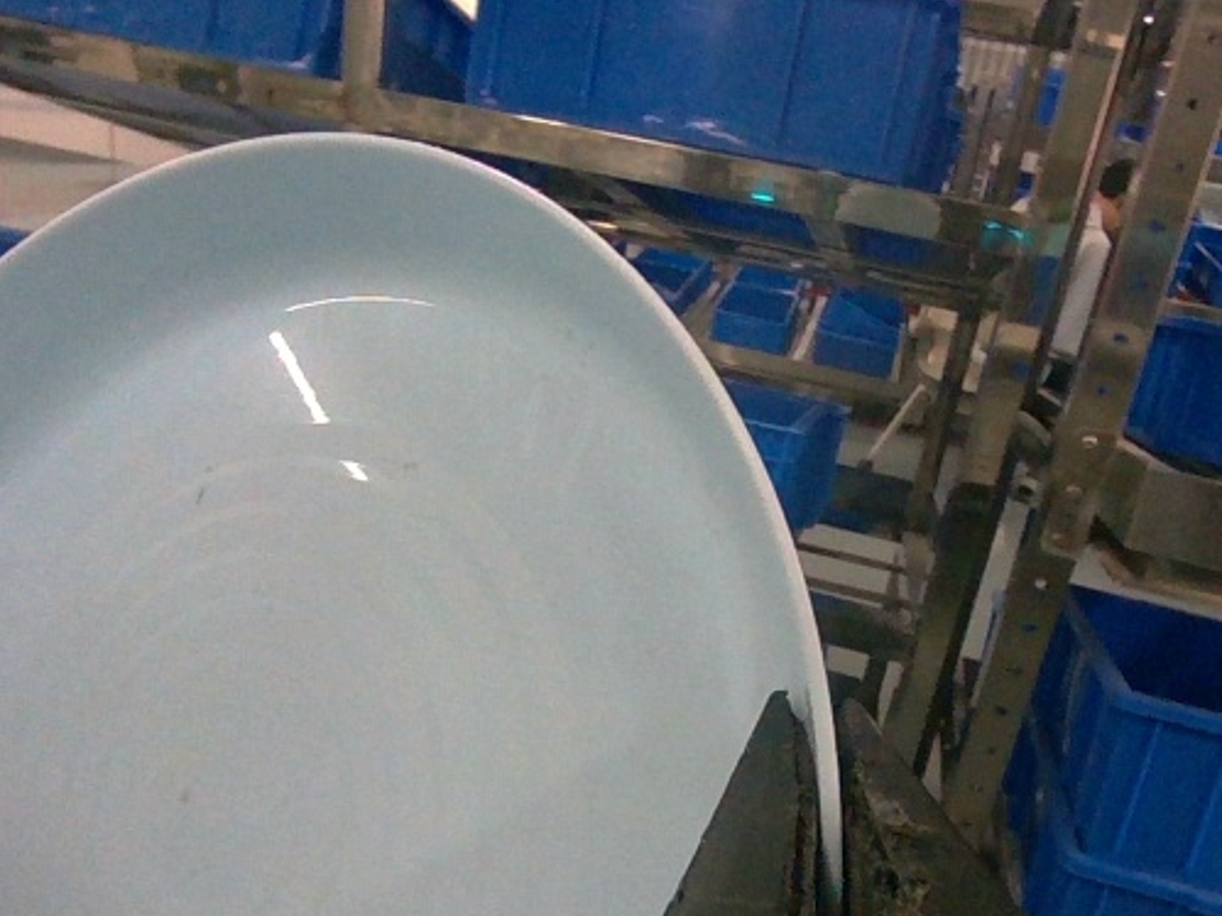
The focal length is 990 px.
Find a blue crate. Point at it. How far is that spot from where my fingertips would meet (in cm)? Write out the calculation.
Where the fingertips would meet: pixel (806, 727), depth ≈ 10.1 cm
Blue crate: pixel (745, 55), depth ≈ 94.1 cm
Ahead = object depth - fingertip depth = 94.1 - 10.1 = 84.0 cm
Right of the fingertips ≈ 1.7 cm
Down from the fingertips ≈ -45.6 cm
Straight-line distance = √(ahead² + right² + down²) = √(84.0² + 1.7² + (-45.6)²) = 95.6 cm
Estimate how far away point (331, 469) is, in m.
0.135
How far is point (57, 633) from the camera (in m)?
0.142
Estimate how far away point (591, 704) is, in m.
0.114
